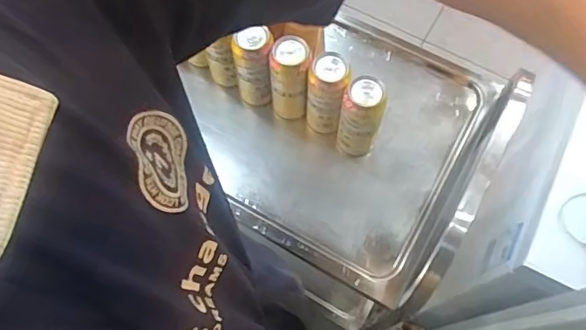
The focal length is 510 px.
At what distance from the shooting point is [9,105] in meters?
0.197

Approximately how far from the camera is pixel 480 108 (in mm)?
903

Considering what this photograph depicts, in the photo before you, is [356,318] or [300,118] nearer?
[300,118]

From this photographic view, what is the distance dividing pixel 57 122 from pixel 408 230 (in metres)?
0.703

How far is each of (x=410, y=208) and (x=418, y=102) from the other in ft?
0.659

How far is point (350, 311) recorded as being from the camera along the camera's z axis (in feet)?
4.381

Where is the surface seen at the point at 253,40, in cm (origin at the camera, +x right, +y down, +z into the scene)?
(-6.2, -19.3, 80.0)

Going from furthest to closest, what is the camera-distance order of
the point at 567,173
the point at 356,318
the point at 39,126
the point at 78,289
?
the point at 356,318, the point at 567,173, the point at 78,289, the point at 39,126

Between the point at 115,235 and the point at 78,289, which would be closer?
the point at 78,289

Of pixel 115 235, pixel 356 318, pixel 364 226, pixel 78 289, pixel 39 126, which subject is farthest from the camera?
pixel 356 318

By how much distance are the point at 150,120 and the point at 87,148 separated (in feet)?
0.178

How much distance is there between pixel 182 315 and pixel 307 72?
544mm

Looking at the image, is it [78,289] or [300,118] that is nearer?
[78,289]

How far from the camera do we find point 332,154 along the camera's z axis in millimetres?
925

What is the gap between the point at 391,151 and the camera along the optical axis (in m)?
0.915

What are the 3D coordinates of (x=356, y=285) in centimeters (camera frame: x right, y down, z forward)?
(9.9, 18.9, 81.0)

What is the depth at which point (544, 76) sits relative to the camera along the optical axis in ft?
3.554

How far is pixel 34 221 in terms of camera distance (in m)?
0.214

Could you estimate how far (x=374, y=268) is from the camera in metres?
0.816

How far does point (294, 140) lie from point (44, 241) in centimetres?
73.0

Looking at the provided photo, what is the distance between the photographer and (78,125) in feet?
0.767

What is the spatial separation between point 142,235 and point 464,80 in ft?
2.641

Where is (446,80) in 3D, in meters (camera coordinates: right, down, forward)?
(0.284, -0.155, 0.950)
